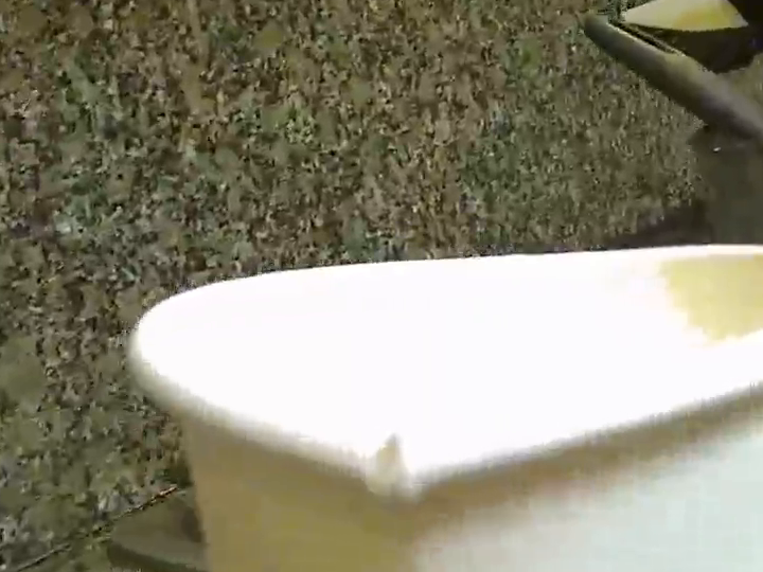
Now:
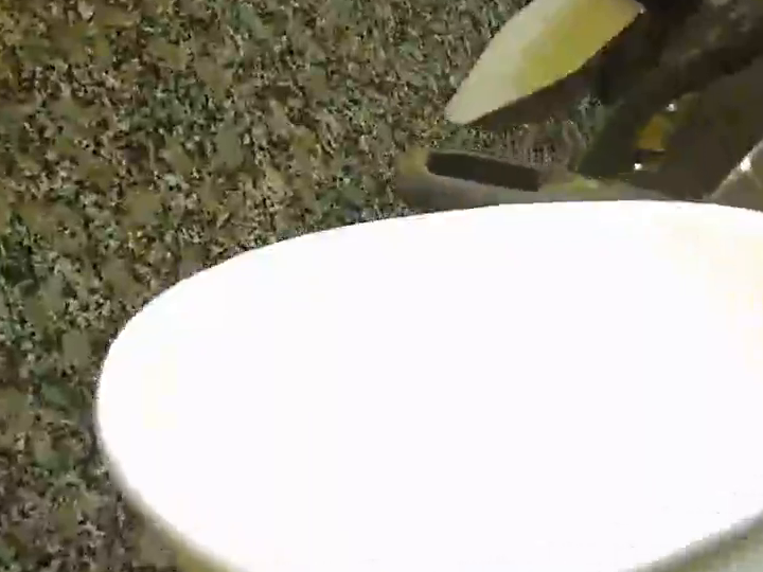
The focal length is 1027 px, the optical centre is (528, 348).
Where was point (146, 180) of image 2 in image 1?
[368, 76]
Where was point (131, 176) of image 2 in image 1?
[360, 69]
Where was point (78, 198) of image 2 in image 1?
[323, 62]
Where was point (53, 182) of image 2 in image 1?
[313, 44]
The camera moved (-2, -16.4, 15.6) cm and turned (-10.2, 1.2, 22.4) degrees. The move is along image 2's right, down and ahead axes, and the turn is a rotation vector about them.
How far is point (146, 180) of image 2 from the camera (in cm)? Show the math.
Same point in image 1: (368, 76)
Lens distortion: small
With the camera's turn undone = (368, 76) rotated by (10.2, -1.2, -22.4) degrees = (202, -35)
Shift in y = -35 - 180 = -215 px
Pixels from centre = -35 - 348 = -383 px
Depth = (focal length * move down - pixels from centre * move ahead) / shift = (1027 * (-16.4) - (-383) * 15.6) / (-215) = (-16842.8 - (-5974.8)) / (-215) = -10868 / (-215) = 50.5 cm
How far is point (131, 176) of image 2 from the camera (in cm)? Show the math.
Same point in image 1: (360, 69)
Lens distortion: too large to triangulate
Depth: about 50.7 cm
